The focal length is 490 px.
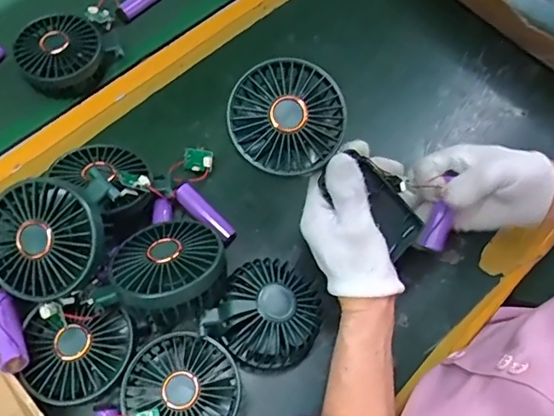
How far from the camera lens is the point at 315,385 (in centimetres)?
41.7

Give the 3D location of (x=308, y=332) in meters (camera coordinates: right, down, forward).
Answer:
(0.025, 0.099, 0.383)

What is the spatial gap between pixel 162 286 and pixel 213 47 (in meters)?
0.31

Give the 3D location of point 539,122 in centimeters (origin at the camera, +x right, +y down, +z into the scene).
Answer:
(28.9, -9.4, 53.6)

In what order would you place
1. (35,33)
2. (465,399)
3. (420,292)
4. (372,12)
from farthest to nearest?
1. (372,12)
2. (35,33)
3. (420,292)
4. (465,399)

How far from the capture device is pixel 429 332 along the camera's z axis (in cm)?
43.0

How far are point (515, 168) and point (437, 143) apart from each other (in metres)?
0.12

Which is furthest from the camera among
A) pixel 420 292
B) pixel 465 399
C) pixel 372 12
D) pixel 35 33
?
pixel 372 12

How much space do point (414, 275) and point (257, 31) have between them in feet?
1.12

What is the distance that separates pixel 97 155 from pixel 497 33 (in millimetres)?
500

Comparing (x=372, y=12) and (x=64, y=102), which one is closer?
(x=64, y=102)

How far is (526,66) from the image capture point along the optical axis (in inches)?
21.77

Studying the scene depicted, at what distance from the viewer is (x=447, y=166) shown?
0.42m

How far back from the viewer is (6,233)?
1.176 ft

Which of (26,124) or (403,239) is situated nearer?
(403,239)

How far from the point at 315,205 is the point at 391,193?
2.44 inches

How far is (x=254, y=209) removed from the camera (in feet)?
1.55

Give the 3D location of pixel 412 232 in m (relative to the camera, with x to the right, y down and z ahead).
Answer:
(0.112, 0.020, 0.400)

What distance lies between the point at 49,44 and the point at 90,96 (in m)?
0.06

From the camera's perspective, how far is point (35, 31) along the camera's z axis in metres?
0.50

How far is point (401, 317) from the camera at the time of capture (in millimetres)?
434

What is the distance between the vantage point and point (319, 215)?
37.2cm
